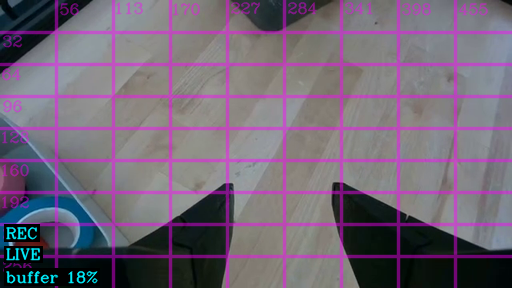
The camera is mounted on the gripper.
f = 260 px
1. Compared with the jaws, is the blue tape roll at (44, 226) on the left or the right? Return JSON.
{"value": "left"}
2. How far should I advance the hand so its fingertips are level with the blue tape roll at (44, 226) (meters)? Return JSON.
{"value_m": 0.089}
